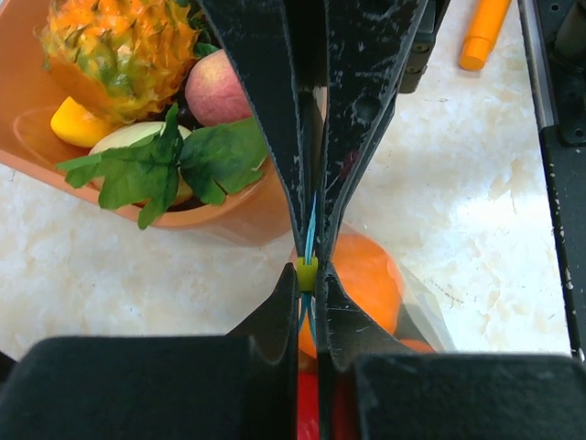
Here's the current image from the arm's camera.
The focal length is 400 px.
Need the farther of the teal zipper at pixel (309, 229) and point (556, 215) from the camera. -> Point (556, 215).
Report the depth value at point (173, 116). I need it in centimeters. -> 22.5 centimeters.
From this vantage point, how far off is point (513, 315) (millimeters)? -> 333 millimeters.
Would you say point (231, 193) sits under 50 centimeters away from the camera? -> Yep.
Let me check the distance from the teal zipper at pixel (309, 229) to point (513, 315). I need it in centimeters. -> 27.9 centimeters.
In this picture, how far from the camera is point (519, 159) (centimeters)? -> 36.6 centimeters.
